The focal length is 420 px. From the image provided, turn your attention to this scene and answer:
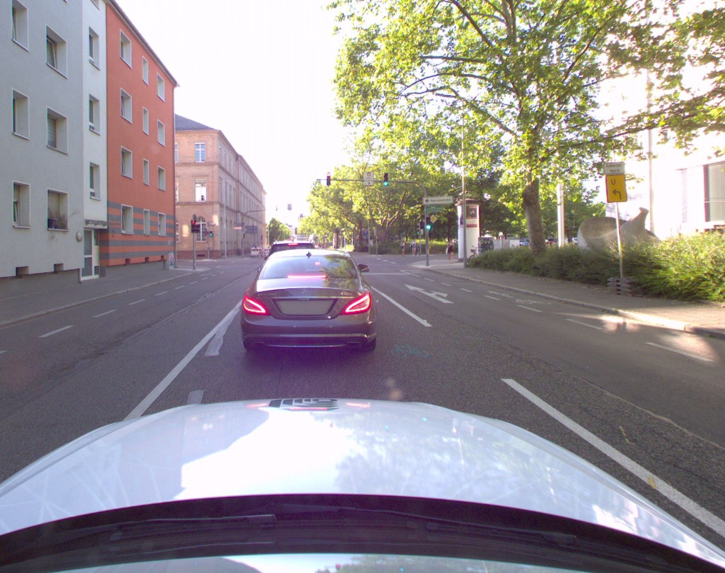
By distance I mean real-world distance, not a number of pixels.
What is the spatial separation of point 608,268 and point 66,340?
1368 centimetres

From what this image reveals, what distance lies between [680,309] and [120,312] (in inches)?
476

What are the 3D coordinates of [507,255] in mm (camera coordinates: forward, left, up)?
(19949, -6267, 1454)

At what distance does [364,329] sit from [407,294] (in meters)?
7.64

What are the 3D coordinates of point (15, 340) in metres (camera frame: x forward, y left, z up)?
(6.51, 6.00, -0.95)

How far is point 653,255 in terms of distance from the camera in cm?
1210

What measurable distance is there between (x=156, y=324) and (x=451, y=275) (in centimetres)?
1490

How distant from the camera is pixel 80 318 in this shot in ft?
28.5

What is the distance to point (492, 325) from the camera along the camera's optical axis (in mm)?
8217

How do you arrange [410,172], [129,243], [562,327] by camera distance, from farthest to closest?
[410,172] → [129,243] → [562,327]

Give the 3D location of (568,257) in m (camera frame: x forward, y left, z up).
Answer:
(15.11, -6.67, 1.04)

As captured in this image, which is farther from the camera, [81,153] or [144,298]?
[81,153]

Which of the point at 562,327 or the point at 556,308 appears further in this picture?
the point at 556,308

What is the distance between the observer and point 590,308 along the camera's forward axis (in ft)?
35.5

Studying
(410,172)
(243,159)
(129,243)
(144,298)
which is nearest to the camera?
(144,298)

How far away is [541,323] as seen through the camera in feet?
28.0

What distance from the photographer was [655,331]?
813 cm

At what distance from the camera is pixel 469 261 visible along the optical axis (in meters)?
23.8

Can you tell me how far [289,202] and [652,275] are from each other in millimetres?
39436

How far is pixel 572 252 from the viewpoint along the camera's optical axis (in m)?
15.0

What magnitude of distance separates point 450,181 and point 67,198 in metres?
49.4

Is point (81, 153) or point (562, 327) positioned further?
point (81, 153)

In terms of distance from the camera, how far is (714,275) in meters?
10.3
